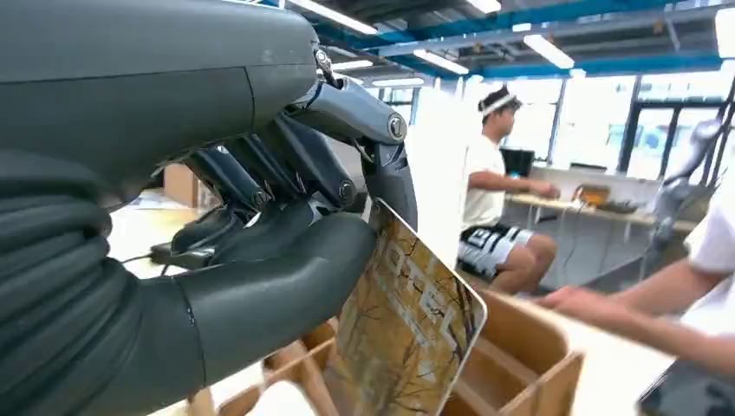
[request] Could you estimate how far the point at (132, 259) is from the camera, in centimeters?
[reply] Roughly 56.0 centimeters from the viewpoint.
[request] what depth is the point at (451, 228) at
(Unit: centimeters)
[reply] 61.8 centimeters from the camera.
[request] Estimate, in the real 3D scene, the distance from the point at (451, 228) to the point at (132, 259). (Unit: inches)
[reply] Just about 19.7 inches.
